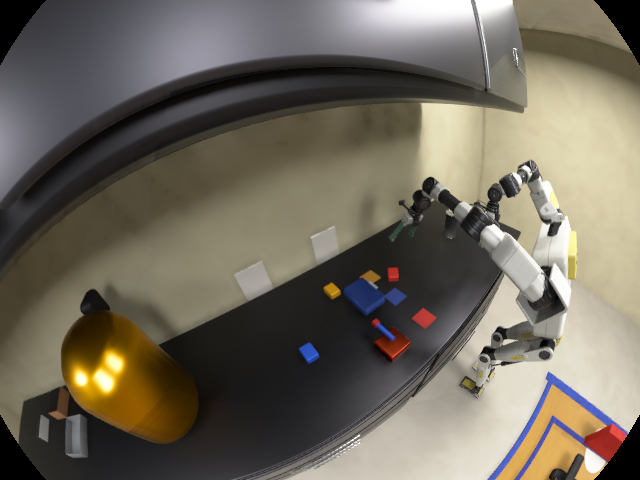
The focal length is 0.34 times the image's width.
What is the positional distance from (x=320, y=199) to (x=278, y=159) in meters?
0.351

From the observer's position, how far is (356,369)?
2.581ft

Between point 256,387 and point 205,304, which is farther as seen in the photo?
point 205,304

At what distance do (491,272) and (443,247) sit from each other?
14.81 inches

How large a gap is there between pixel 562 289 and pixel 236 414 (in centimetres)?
131.1

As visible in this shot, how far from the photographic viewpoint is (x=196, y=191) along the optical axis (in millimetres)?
874

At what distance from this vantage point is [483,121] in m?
2.052

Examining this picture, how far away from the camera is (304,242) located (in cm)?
131.8

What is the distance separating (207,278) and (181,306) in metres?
0.246

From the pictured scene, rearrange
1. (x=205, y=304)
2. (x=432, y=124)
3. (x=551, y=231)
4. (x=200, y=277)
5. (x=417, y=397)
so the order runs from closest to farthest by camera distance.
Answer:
(x=551, y=231)
(x=200, y=277)
(x=205, y=304)
(x=417, y=397)
(x=432, y=124)

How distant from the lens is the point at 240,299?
4.038 ft

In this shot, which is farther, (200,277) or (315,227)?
(315,227)

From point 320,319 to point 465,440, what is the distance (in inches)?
59.35

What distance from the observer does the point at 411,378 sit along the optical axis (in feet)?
2.294

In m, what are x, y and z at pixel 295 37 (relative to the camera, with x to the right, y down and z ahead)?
(-0.023, -0.187, 0.141)

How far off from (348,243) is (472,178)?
2.162 m

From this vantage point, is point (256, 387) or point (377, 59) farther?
point (256, 387)

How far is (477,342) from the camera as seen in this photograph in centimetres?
150.6

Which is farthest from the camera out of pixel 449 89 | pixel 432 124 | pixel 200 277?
pixel 432 124

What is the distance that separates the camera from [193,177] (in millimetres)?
842

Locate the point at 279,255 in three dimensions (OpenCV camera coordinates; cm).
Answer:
(-23.5, 9.0, 125.9)

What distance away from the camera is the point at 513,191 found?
2.101ft

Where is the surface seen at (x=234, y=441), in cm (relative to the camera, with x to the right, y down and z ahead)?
(-33.3, 78.5, 55.2)
